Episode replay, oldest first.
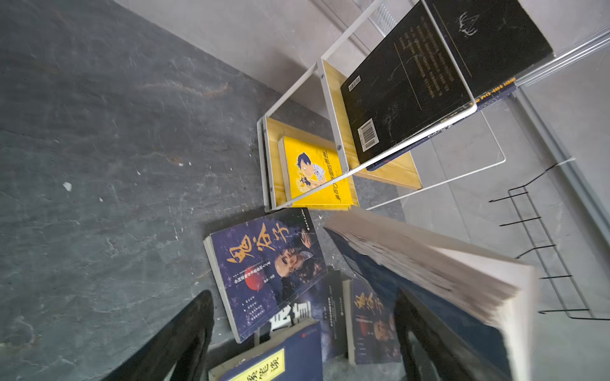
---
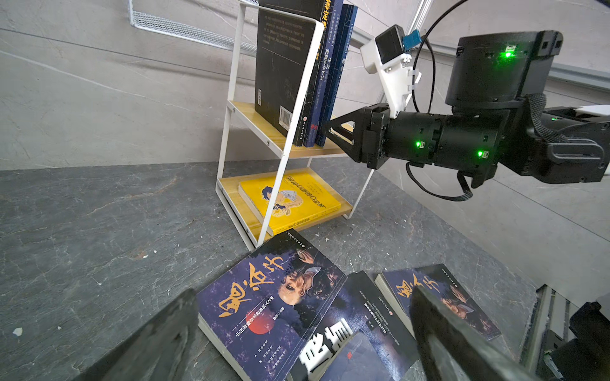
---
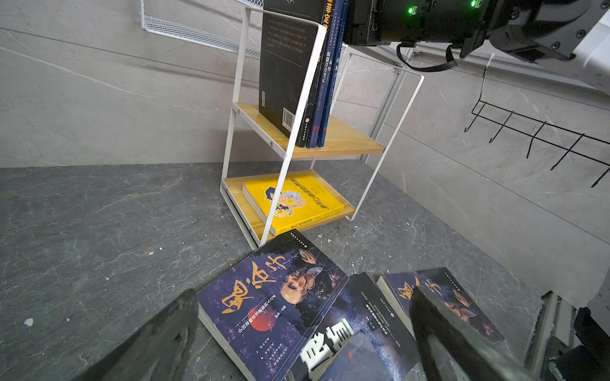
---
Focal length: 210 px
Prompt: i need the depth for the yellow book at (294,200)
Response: 49.2 centimeters

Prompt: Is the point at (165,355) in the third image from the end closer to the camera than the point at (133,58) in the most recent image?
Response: Yes

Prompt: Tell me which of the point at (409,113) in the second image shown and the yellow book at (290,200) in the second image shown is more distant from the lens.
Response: The yellow book at (290,200) in the second image shown

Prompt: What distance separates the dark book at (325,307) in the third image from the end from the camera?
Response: 43.1 centimeters

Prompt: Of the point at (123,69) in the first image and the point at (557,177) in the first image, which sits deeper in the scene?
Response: The point at (557,177) in the first image

